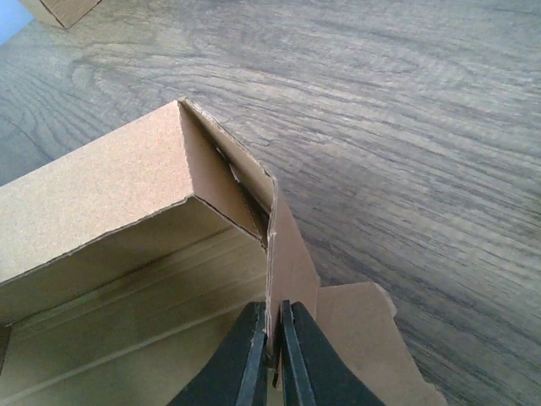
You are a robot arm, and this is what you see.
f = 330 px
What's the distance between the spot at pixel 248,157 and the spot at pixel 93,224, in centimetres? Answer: A straight line from the spot at pixel 248,157 to the spot at pixel 93,224 would be 5.3cm long.
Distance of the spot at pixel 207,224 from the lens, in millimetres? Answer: The distance between the lens and the spot at pixel 207,224 is 184mm.
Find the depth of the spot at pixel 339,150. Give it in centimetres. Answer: The range from the camera to the spot at pixel 339,150 is 20.3cm.
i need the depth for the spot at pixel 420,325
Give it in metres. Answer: From where the picture was taken, the spot at pixel 420,325 is about 0.143m away.
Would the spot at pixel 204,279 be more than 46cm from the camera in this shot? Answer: No
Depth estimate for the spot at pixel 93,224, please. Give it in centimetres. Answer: From the lens, the spot at pixel 93,224 is about 10.0cm away.
